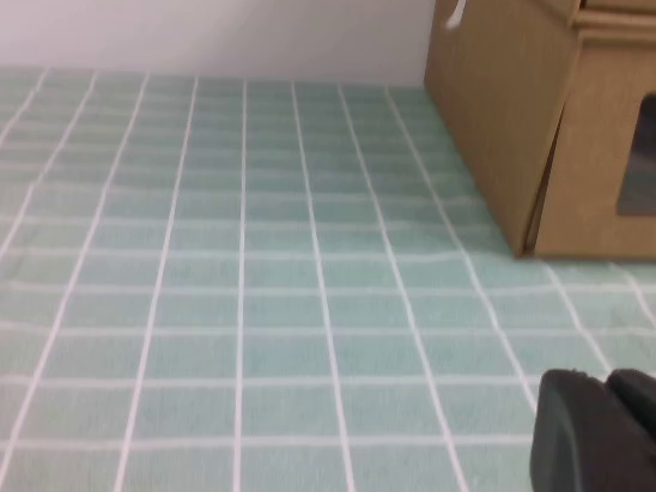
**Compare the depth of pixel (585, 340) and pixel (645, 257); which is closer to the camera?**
pixel (585, 340)

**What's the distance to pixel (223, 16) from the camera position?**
0.746m

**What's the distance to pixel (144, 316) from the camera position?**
0.421m

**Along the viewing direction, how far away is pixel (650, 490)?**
0.081m

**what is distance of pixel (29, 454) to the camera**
0.324m

